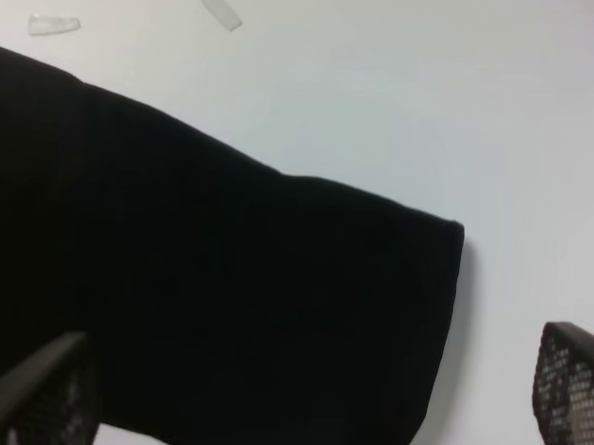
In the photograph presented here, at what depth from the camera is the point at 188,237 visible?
0.34 m

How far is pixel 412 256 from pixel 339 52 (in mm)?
148

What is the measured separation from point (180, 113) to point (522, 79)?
0.24 meters

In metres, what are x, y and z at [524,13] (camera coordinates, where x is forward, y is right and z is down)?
(0.411, 0.161, -0.148)

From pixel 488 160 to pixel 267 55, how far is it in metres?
0.17

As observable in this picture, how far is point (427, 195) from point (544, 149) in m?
0.09

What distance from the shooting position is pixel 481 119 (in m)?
0.40

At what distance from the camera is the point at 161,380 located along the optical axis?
0.32 m

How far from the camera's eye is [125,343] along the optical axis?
0.33 meters

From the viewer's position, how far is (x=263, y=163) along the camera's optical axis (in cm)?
36.6

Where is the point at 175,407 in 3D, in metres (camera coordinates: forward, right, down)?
(0.324, -0.068, 0.104)

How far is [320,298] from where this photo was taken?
34.0 cm

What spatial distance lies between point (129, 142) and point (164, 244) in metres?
0.06

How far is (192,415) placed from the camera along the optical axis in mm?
325

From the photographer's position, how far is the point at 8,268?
33.3 cm

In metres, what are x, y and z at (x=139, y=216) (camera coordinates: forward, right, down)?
(0.341, -0.093, -0.004)

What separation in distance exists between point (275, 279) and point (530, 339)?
174mm

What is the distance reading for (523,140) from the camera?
39.7cm
